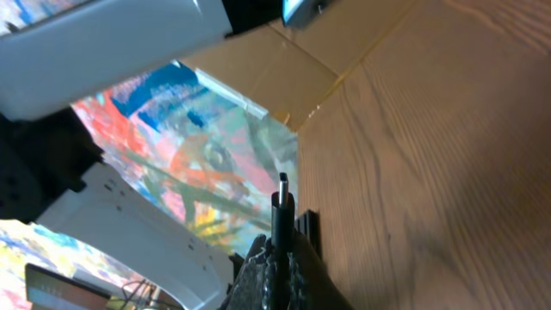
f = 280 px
Do you think the point at (x=100, y=22) or the point at (x=73, y=289) is closer to the camera? Answer in a sentence.
When the point at (x=100, y=22) and the point at (x=73, y=289) are compared by distance to the camera, the closer is the point at (x=100, y=22).

closer to camera: the point at (x=386, y=217) or the point at (x=27, y=71)? Answer in a sentence.
Measured from the camera, the closer of the point at (x=386, y=217) and the point at (x=27, y=71) is the point at (x=27, y=71).

Which has the lower depth value, the point at (x=519, y=288) or the point at (x=213, y=235)? Answer in a sentence.
Between the point at (x=519, y=288) and the point at (x=213, y=235), the one that comes first in depth is the point at (x=519, y=288).

How far into the scene is the point at (x=40, y=158), counting from the camera? Answer in a sentence.
The camera sees the point at (x=40, y=158) at a depth of 8.5 inches.

